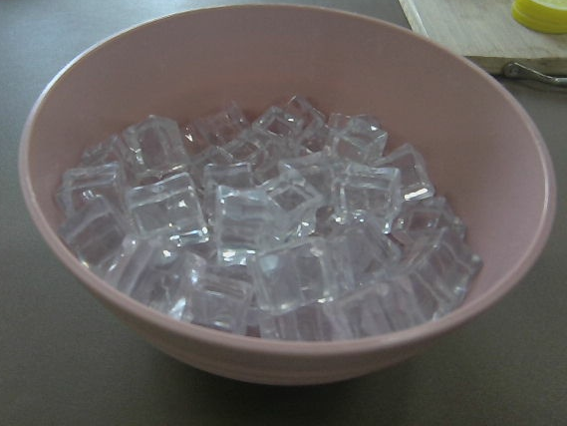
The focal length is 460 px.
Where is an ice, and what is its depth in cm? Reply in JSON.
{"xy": [164, 209], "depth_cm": 18.7}
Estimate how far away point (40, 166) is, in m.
0.175
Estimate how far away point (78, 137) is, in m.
0.206
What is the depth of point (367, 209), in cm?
20.0
